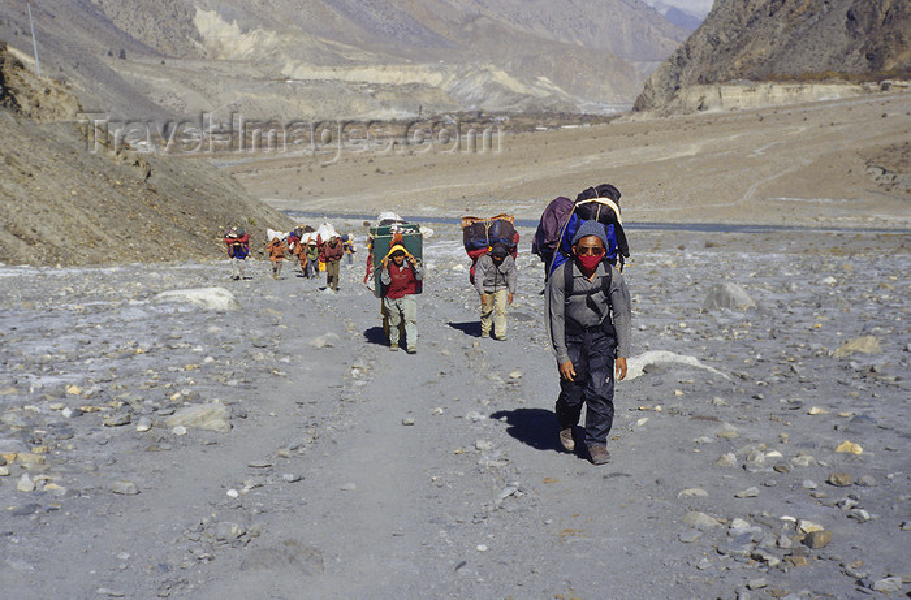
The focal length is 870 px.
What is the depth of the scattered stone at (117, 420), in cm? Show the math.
Opposite edges: (103, 422), (131, 417)
Physical size ~ 29.1 cm
Apparent size = sqrt((131 - 103)**2 + (422 - 417)**2) = 28 px
Distance = focal length * physical size / apparent size = 870 * 29.1 / 28 = 904.2 cm
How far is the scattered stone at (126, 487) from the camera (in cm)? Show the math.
Opposite edges: (110, 488), (138, 489)
Physical size ~ 23.3 cm
Apparent size = sqrt((138 - 110)**2 + (489 - 488)**2) = 28 px
Distance = focal length * physical size / apparent size = 870 * 23.3 / 28 = 724.0 cm
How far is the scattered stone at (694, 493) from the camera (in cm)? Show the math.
Opposite edges: (677, 494), (708, 493)
Physical size ~ 25.0 cm
Apparent size = sqrt((708 - 677)**2 + (494 - 493)**2) = 31 px
Distance = focal length * physical size / apparent size = 870 * 25.0 / 31 = 701.6 cm
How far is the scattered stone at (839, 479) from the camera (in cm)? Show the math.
Opposite edges: (826, 481), (853, 481)
Physical size ~ 22.5 cm
Apparent size = 853 - 826 = 27 px
Distance = focal length * physical size / apparent size = 870 * 22.5 / 27 = 725.0 cm
